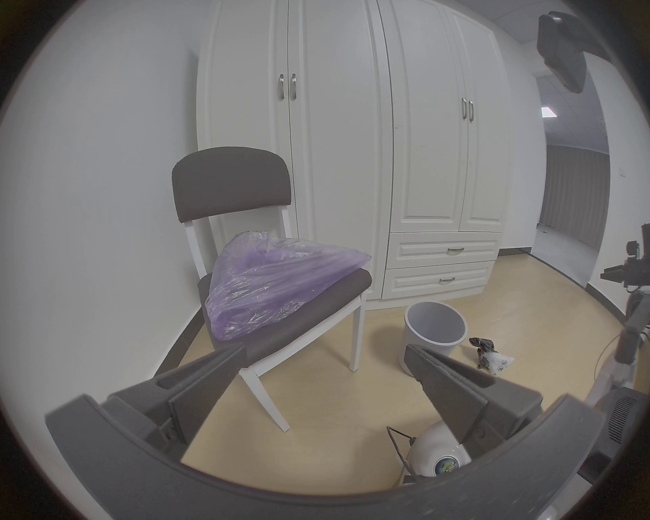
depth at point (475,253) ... 81.0 cm.
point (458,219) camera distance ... 72.8 cm.
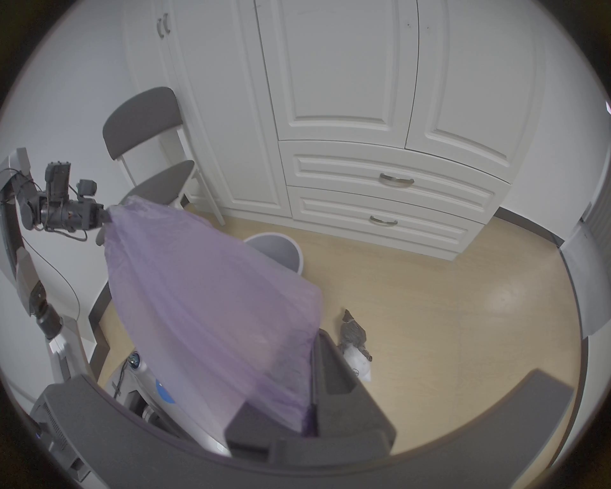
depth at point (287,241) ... 49.0 cm.
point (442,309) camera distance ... 50.8 cm.
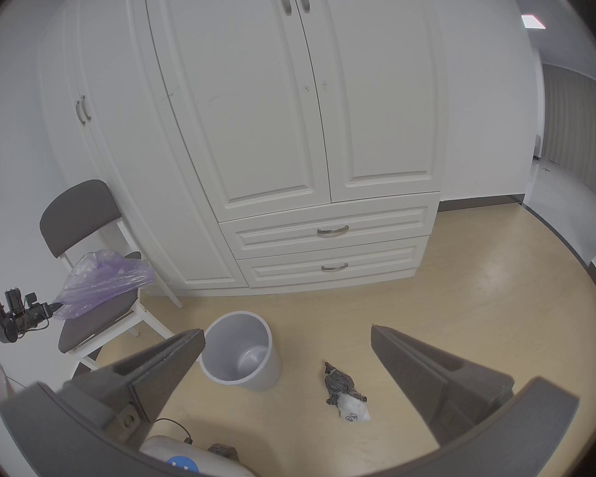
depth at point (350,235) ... 64.2 cm.
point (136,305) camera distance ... 38.9 cm.
